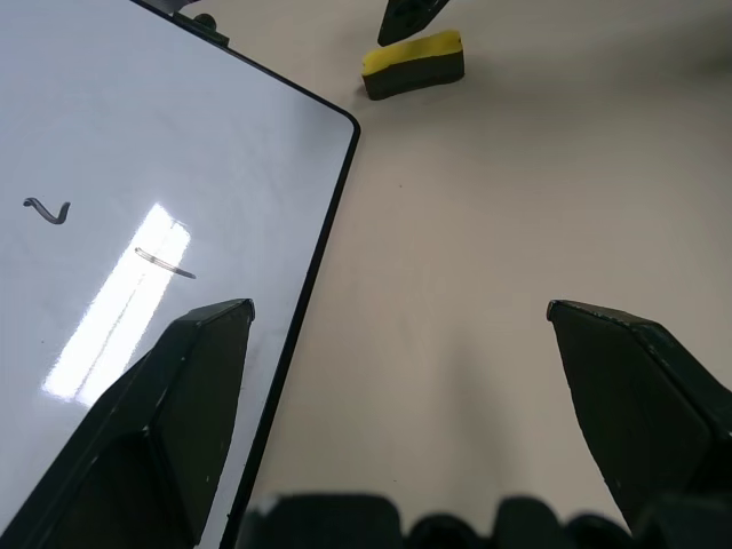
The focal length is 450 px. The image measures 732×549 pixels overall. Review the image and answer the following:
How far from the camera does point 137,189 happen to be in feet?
0.61

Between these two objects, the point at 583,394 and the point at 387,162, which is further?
the point at 387,162

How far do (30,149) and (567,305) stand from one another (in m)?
0.20

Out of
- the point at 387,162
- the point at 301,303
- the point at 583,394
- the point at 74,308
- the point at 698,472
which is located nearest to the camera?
the point at 698,472

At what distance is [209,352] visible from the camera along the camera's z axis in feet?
0.25

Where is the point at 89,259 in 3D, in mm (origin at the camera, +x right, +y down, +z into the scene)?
(-102, -8, 164)

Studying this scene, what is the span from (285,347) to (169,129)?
119mm

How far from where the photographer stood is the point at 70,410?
139 mm

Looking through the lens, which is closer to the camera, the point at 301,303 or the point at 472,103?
the point at 301,303

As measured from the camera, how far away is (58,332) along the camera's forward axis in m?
0.15

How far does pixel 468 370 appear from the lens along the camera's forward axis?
172 mm

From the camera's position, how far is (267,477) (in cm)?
16.6

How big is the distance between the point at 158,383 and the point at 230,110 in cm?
20.6

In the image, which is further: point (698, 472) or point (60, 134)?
point (60, 134)

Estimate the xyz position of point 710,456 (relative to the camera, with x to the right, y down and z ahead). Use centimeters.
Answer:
(4.5, 2.3, 5.8)

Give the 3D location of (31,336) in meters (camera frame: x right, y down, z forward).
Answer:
(-0.109, 0.019, 0.143)

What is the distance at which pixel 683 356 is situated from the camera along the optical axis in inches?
2.72

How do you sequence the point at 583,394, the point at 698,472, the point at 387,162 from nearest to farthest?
1. the point at 698,472
2. the point at 583,394
3. the point at 387,162

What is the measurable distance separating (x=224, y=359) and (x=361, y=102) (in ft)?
0.88

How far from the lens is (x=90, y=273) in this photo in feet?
0.53

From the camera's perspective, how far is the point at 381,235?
0.760 feet

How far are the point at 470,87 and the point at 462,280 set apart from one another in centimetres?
15.8

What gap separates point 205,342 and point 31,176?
0.15 m
